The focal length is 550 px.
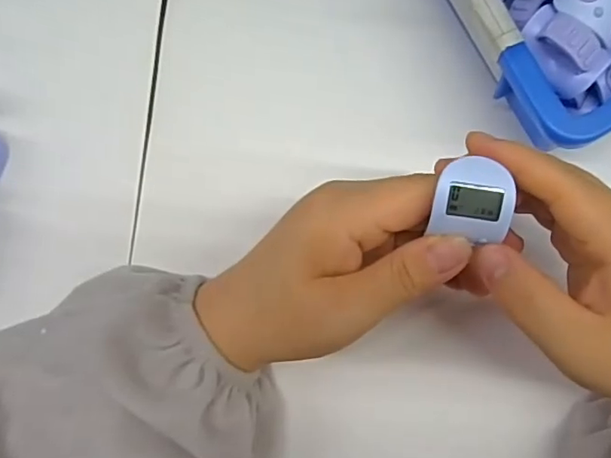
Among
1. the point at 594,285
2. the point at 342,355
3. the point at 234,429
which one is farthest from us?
the point at 342,355

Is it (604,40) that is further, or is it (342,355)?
(342,355)

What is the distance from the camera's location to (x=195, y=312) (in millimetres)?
239

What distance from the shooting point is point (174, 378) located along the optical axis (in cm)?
22.6

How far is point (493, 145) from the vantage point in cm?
20.5

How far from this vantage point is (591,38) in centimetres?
23.0

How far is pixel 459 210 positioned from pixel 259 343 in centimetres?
9.4

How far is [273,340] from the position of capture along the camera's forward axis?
215 millimetres

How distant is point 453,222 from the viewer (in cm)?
20.3

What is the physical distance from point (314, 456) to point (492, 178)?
0.578 ft

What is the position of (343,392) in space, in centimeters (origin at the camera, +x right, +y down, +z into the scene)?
(2.3, 8.8, 28.9)

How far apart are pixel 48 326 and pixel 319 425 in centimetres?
13.3

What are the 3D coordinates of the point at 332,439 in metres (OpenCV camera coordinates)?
(0.016, 0.112, 0.284)

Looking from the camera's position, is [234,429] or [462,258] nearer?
[462,258]

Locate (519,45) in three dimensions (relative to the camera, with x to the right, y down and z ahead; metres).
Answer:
(0.097, -0.082, 0.236)

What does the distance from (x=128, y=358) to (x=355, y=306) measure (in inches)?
3.48

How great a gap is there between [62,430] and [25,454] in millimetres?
17

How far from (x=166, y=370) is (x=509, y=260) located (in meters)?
0.141

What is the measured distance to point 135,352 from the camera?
0.224 m

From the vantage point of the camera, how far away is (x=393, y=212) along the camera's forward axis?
21.2 cm

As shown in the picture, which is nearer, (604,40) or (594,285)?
(594,285)

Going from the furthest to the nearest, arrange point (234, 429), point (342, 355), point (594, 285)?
point (342, 355) > point (234, 429) > point (594, 285)

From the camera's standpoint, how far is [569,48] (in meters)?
0.231
